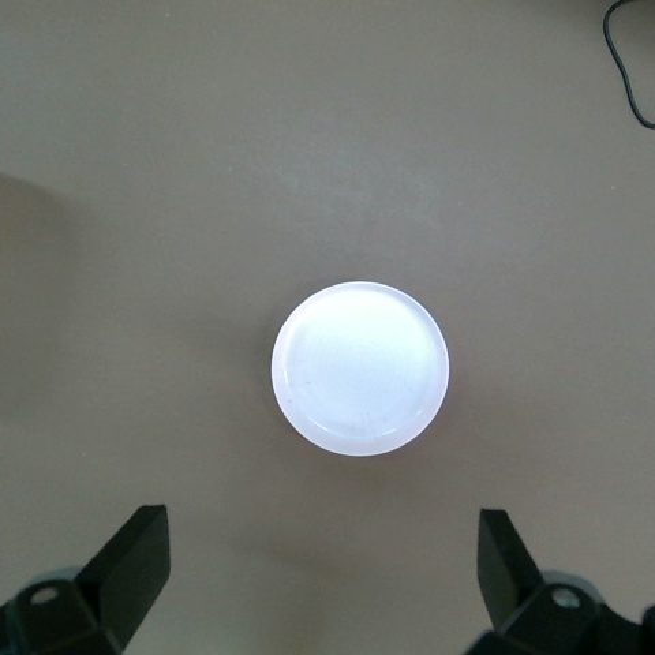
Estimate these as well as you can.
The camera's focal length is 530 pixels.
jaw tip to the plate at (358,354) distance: 39.8 cm.
